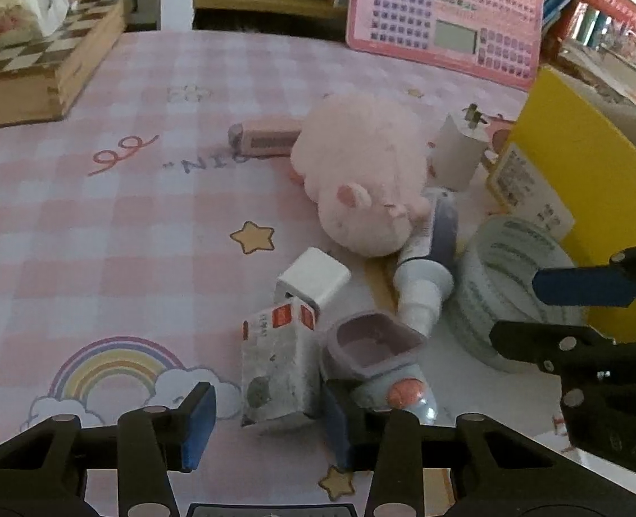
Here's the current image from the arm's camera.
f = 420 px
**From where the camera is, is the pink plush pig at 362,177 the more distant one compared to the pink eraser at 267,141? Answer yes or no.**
no

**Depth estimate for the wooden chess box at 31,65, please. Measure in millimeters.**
264 millimeters

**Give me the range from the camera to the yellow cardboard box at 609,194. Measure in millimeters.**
217 millimeters

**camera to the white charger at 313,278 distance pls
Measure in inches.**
7.9 inches

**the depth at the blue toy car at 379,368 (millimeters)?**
153 millimeters

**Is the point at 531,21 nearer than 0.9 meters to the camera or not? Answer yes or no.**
yes

